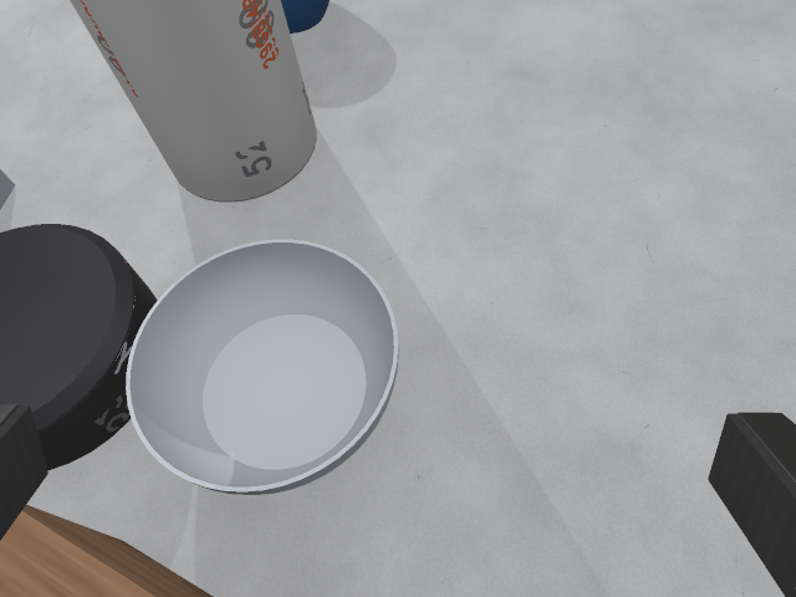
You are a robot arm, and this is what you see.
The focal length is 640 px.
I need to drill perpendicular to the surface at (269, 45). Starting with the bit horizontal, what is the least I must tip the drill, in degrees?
around 0 deg
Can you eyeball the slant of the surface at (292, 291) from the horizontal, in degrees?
around 56 deg
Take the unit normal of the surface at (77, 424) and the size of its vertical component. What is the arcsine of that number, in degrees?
around 0 deg
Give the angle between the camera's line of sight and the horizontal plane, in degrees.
around 59 deg
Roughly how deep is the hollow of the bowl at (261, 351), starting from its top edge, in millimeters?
around 28 mm
